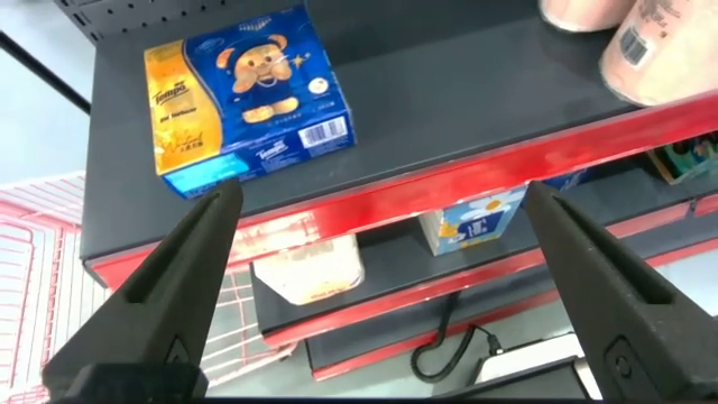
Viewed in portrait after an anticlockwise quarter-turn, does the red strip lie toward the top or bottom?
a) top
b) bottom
a
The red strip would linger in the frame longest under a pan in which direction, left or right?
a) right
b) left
a
